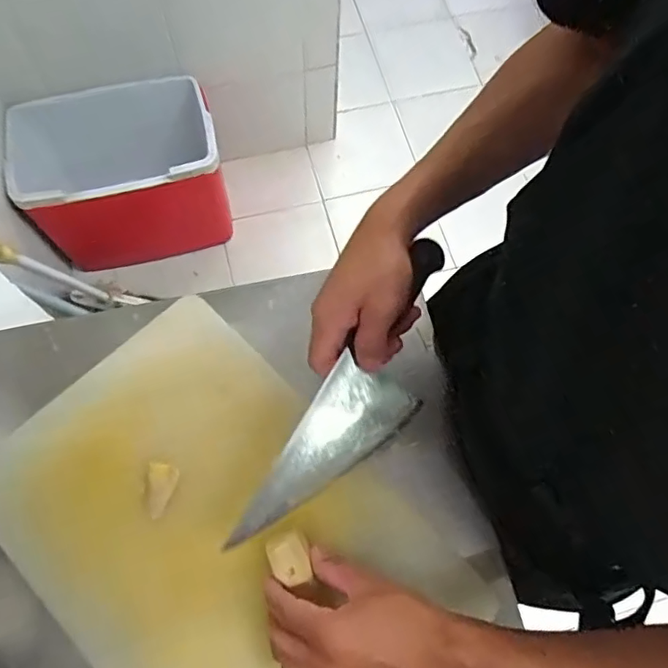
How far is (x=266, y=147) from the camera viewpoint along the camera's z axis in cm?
163.9

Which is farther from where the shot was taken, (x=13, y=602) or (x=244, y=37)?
(x=244, y=37)

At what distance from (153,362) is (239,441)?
4.35 inches

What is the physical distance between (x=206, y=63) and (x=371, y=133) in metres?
0.560

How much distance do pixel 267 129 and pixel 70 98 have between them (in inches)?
20.75

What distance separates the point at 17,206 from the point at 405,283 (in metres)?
1.090

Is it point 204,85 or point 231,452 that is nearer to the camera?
point 231,452

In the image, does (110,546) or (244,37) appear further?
(244,37)

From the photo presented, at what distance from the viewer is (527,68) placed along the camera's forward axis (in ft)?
1.363

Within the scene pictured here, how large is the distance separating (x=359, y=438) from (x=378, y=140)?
4.624ft

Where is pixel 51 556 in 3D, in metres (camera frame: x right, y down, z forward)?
(-0.228, 0.180, 0.447)

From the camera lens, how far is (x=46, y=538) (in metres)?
0.450

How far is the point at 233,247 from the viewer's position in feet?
4.911

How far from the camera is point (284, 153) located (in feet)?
5.507

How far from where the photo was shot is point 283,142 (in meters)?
1.639

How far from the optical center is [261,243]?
1515 millimetres

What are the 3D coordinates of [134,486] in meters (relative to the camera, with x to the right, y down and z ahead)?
(-0.170, 0.130, 0.471)

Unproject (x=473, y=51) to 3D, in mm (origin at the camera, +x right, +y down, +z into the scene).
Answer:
(474, -961, 1883)

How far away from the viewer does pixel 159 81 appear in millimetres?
1259

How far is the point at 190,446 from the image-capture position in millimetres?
490

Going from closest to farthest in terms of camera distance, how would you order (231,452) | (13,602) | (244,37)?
(231,452) → (13,602) → (244,37)

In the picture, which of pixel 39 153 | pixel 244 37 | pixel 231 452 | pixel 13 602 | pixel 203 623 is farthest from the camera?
pixel 244 37

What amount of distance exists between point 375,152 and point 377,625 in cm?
151.1
